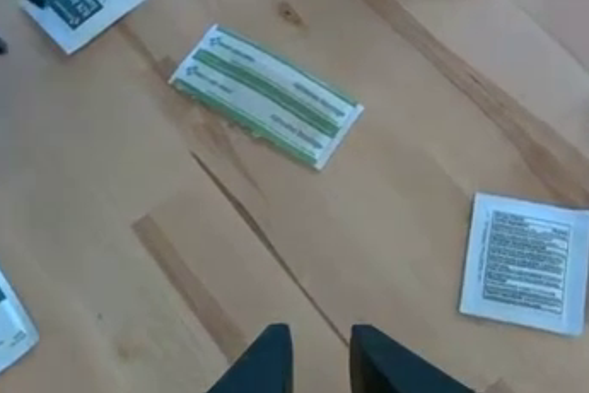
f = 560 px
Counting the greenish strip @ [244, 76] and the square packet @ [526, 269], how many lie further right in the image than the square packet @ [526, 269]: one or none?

none

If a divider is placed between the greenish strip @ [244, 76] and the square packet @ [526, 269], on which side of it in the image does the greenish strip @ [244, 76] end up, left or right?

left

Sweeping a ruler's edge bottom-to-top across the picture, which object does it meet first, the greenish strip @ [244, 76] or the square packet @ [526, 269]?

the square packet

